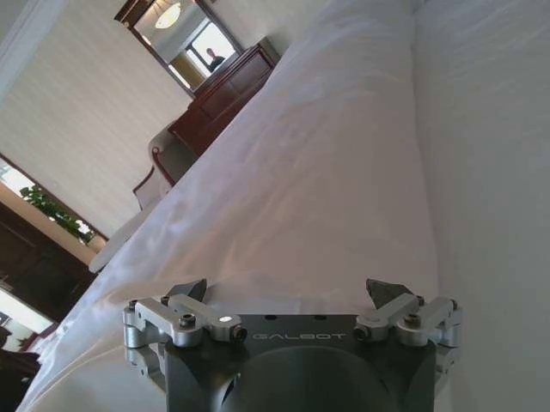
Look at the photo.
How much distance separates the camera from the point at (x=502, y=239)? (Unit: mm) No need to be exact. Return JSON. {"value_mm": 351}
How much distance separates the camera from the point at (x=491, y=355)? (Unit: mm) No need to be exact. Return JSON. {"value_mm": 281}
How much distance separates the camera from the point at (x=384, y=136)? (Unit: mm) No need to be exact. Return JSON. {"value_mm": 505}
How much distance separates the camera from the point at (x=64, y=126)? (Unit: mm) No need to be exact. Return JSON. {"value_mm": 3690}
How much distance separates the camera from the point at (x=265, y=189)? (Unit: mm) No need to be exact. Return JSON. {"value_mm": 478}
How much distance separates the camera from the point at (x=259, y=229)? (Unit: mm) No need to be exact. Return JSON. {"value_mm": 427}
At what distance from the camera does the point at (x=91, y=48) appear? (Unit: mm) No need to be exact. Return JSON. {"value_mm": 3237}
